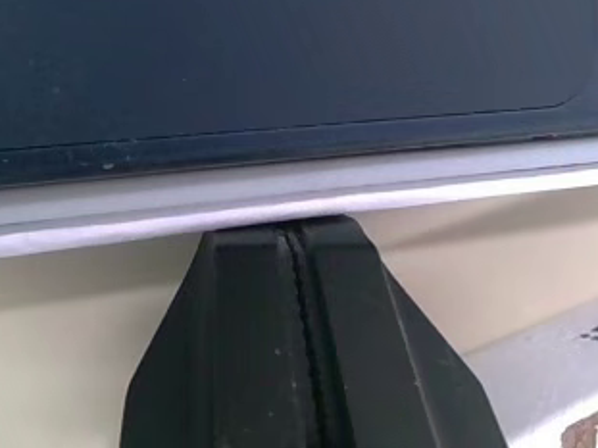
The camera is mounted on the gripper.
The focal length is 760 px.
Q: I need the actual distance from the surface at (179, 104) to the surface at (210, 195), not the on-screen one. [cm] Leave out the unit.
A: 1.1
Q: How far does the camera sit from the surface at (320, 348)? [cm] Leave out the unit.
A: 6.9
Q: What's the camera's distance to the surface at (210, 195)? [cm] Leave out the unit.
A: 8.5
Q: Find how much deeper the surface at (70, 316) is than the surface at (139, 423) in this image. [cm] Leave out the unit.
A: 3.4
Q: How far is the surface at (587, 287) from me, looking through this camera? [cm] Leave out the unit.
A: 15.2
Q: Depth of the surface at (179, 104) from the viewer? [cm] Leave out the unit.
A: 8.2
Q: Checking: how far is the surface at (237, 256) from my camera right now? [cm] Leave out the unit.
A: 7.5
